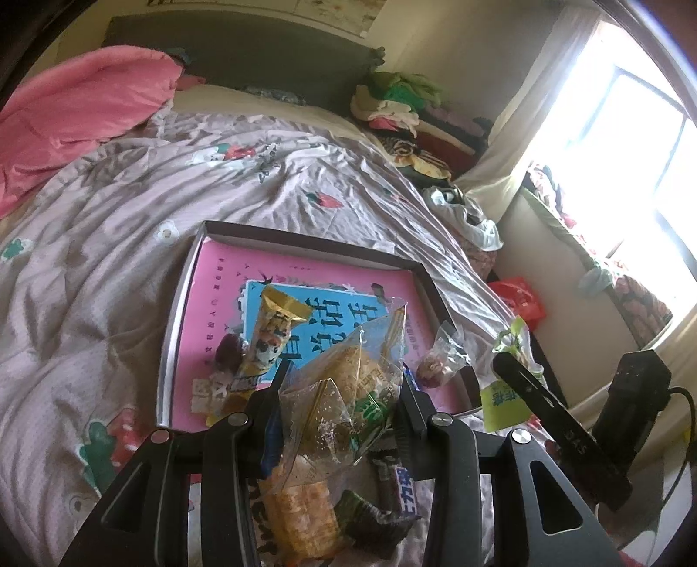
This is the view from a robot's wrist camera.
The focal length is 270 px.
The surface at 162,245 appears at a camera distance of 23.6 centimetres.
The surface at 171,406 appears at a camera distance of 16.0 centimetres.
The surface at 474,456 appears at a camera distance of 5.8 centimetres.
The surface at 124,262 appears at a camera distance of 19.7 centimetres.
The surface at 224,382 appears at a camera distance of 18.0 centimetres.
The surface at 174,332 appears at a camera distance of 18.8 centimetres.
